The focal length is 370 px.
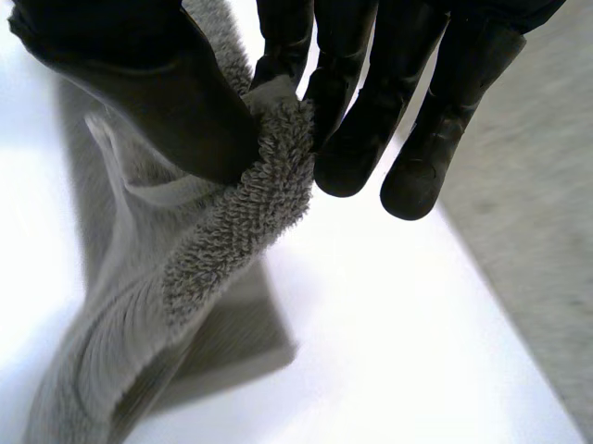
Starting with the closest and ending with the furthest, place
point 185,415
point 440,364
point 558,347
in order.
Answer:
point 185,415
point 440,364
point 558,347

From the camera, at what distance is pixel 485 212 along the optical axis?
65.5 cm

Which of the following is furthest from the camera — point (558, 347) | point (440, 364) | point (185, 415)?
point (558, 347)

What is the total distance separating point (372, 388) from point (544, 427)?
0.36 m

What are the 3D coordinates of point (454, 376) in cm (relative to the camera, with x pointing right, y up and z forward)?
(20.7, -20.2, 46.5)

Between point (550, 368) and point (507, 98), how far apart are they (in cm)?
46.4

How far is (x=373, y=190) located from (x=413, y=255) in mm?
126

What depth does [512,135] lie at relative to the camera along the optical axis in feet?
1.99

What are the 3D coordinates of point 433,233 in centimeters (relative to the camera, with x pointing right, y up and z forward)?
(24.8, -2.6, 64.8)

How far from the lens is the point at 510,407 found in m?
0.51

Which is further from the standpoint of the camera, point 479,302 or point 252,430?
point 479,302

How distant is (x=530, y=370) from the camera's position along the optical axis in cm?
59.7

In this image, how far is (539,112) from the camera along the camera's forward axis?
57.7 cm

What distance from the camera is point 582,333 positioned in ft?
1.89

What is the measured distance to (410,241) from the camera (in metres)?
0.60

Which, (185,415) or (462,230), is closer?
(185,415)

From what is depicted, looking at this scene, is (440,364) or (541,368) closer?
(440,364)

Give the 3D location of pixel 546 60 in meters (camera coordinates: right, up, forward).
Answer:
(0.394, 0.247, 0.563)

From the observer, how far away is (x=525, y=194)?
606 mm

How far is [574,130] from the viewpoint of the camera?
1.805 ft

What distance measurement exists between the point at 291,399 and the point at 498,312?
483 mm

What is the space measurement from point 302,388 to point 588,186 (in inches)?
20.87

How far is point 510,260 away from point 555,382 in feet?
0.70
